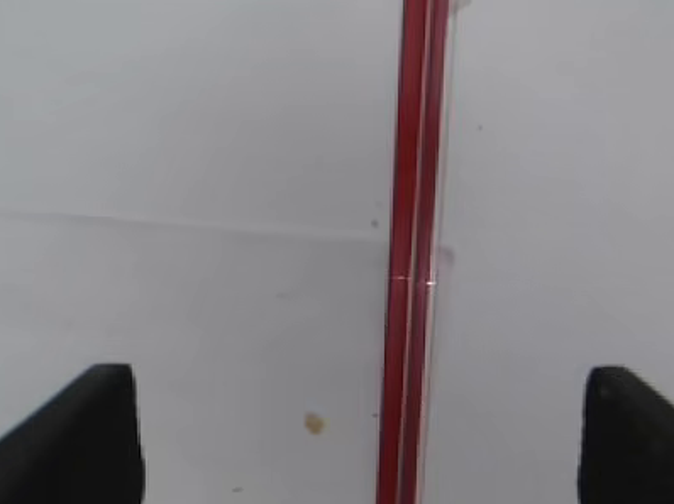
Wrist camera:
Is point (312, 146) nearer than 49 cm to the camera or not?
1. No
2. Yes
2

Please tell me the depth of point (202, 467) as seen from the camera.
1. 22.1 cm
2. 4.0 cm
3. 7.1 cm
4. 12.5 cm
1

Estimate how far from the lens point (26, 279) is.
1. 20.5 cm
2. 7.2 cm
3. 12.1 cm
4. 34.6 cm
1

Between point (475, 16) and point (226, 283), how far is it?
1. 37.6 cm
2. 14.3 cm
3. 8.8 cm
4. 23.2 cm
3

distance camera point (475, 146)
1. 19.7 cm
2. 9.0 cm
1

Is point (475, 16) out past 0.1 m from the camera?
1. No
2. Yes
2

